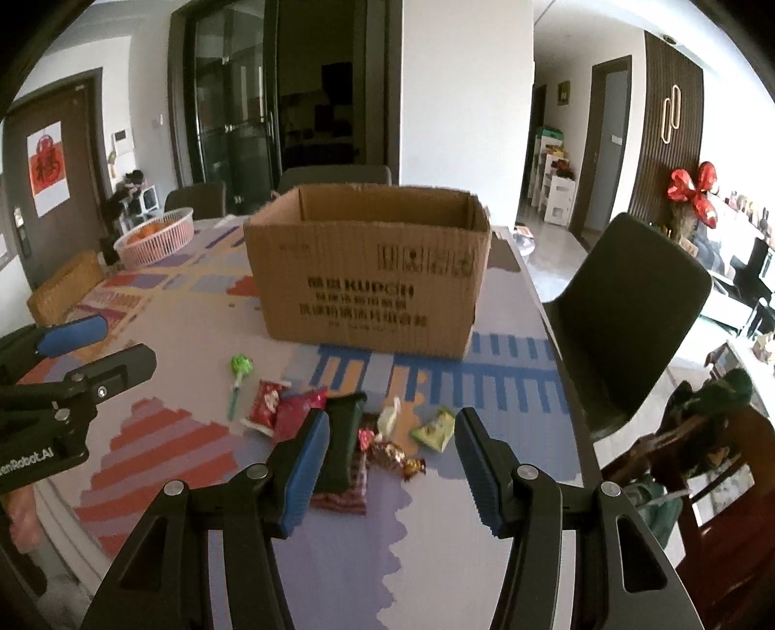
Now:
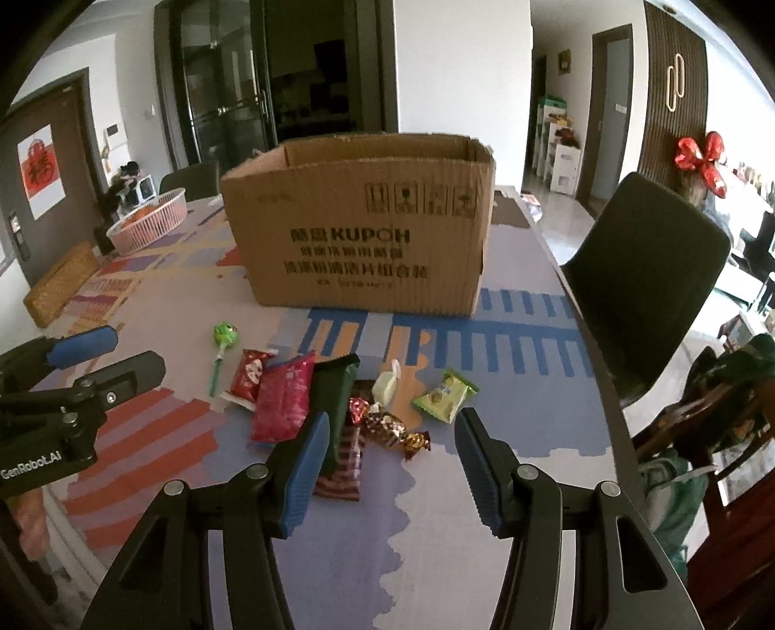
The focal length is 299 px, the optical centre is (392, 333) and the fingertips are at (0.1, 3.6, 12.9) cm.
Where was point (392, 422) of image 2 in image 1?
[394, 449]
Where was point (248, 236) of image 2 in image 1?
[267, 277]
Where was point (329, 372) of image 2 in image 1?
[341, 406]
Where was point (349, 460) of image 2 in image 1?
[357, 480]
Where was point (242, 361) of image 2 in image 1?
[260, 391]
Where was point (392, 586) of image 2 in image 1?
[392, 585]
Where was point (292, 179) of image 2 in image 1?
[313, 233]
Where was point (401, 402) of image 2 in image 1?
[401, 433]
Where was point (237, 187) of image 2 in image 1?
[261, 234]
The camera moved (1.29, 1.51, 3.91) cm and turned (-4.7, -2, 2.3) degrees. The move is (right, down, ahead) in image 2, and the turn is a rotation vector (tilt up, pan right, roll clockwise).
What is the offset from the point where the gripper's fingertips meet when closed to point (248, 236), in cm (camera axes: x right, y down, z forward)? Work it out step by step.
Match in image 1: (267, 277)
Lens distortion: too large to triangulate
Estimated depth ≈ 24.4 cm
Right of the camera ≈ -13.3 cm
Down from the camera ≈ -9.0 cm
Offset = (right, down, depth) − fingertips = (-13.3, -9.0, 24.4) − (0.1, 3.6, 12.9) = (-13.4, -12.6, 11.5) cm
Between the fingers? no
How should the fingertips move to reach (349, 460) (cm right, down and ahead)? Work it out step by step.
Match in image 1: (357, 480)
Lens distortion: small
Without the rotation = (357, 480) rotated by (4.7, 2, -2.3) degrees = (374, 451)
Parallax in x = 374 − 349 = 25 px
Pixels from centre = 374 − 392 = -18 px
Depth = (focal length × move right − pixels from centre × move ahead) / parallax = (299 × 1.29 − (-18) × 3.91) / 25 = (385.71 − (-70.38)) / 25 = 456.09 / 25 = 18.2 cm
Right of the camera ≈ -2.8 cm
Down from the camera ≈ 8.2 cm
Offset = (right, down, depth) − fingertips = (-2.8, 8.2, 18.2) − (0.1, 3.6, 12.9) = (-2.9, 4.6, 5.3) cm
Between the fingers? no
